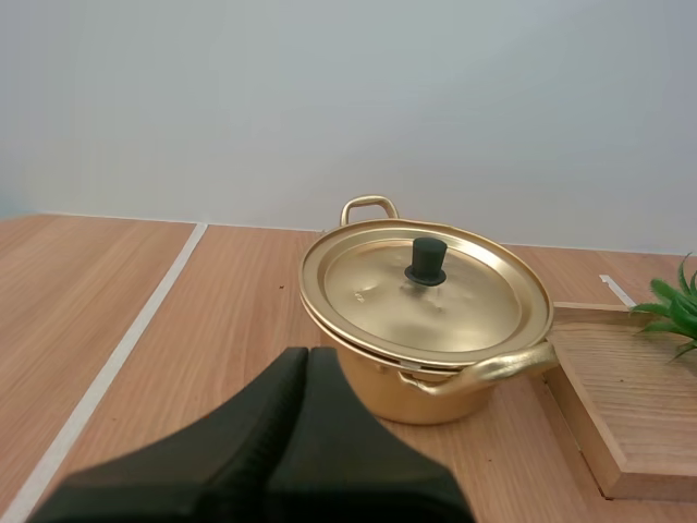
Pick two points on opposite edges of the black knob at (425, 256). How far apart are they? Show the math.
Actual span ≈ 3.3 cm
Edge pixels: (424, 286), (426, 237)
Span in pixels = √((426 − 424)² + (286 − 237)²) = 49 px
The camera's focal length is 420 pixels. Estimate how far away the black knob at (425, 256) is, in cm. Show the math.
Distance from the camera = focal length × actual span / span in pixels = 420 × 3.3 / 49 = 28.3 cm
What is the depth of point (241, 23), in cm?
38.3
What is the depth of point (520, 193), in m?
0.473
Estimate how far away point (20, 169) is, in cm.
45.4
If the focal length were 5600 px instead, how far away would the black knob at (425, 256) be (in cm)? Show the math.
Distance from the camera = focal length × actual span / span in pixels = 5600 × 3.3 / 49 = 377.1 cm
